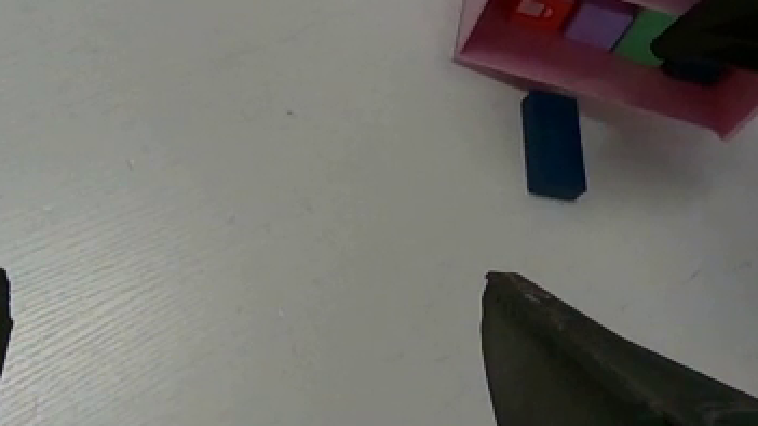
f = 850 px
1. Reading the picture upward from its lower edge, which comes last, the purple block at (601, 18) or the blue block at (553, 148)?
the purple block
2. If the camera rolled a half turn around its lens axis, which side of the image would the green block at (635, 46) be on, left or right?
left
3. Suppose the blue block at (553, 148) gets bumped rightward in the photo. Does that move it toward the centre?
no
